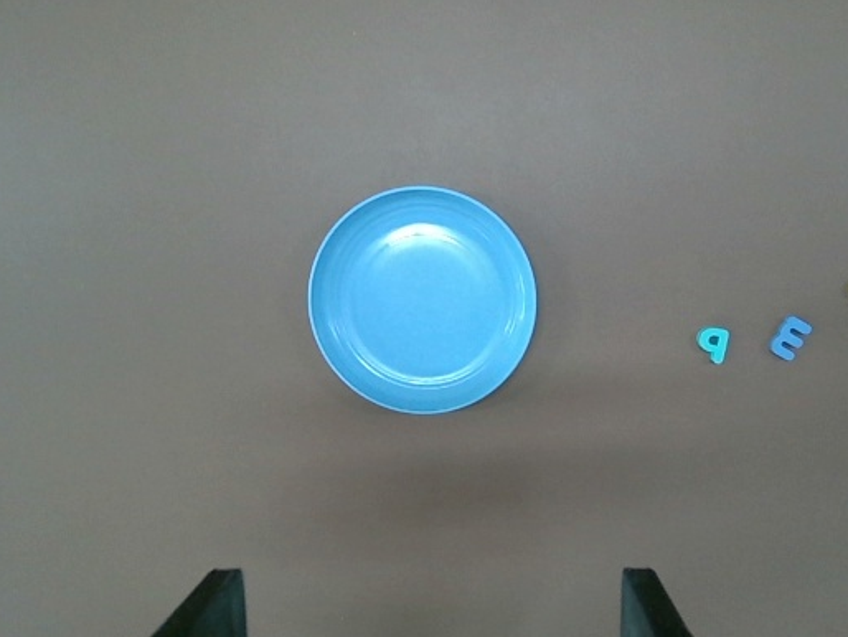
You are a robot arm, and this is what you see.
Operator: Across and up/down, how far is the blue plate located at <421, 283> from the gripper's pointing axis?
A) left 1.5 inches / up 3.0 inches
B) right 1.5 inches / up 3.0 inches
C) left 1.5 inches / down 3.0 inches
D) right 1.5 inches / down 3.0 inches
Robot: A
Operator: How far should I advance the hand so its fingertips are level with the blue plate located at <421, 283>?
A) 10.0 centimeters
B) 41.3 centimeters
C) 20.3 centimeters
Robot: B
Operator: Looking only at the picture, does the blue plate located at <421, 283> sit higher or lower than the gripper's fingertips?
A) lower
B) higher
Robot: B
